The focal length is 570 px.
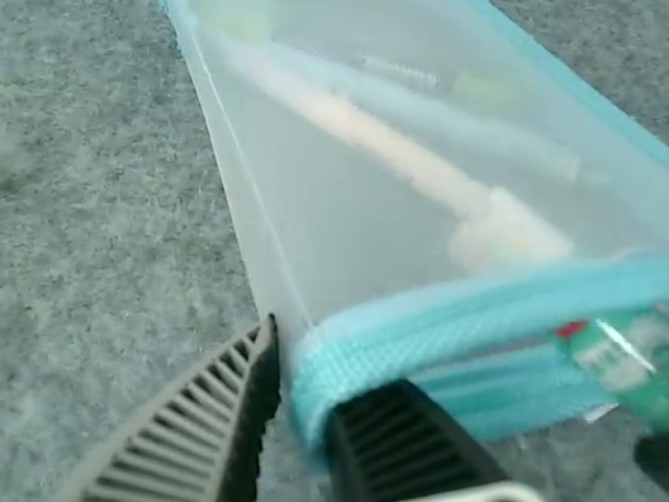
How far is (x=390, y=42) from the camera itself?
23.6cm

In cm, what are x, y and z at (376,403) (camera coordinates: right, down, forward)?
(0.8, 2.8, 10.2)

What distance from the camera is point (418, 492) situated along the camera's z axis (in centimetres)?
8.2

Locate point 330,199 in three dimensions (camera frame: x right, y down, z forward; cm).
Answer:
(-0.1, -1.7, 18.6)

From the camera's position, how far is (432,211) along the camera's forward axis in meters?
0.189

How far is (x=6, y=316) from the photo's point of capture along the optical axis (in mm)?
183

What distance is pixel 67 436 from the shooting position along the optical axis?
0.555ft

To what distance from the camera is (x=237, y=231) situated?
0.616ft

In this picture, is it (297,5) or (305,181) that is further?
(297,5)

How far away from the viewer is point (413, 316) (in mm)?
113

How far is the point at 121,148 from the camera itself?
207mm

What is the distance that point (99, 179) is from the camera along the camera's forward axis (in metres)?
0.202

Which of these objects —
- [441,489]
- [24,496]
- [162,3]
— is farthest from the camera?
[162,3]

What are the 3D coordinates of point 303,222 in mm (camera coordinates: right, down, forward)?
(-10, -9, 178)

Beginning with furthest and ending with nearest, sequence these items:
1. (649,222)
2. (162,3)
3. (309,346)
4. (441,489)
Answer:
(162,3)
(649,222)
(309,346)
(441,489)

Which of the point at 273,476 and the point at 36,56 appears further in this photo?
the point at 36,56

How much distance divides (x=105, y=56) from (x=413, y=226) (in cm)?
13.6

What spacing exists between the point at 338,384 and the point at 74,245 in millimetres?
128

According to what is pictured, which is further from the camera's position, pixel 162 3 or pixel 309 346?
pixel 162 3

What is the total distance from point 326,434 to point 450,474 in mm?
28

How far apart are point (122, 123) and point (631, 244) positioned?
0.182 metres

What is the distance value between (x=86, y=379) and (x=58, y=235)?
0.051 metres

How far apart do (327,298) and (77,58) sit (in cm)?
14.3
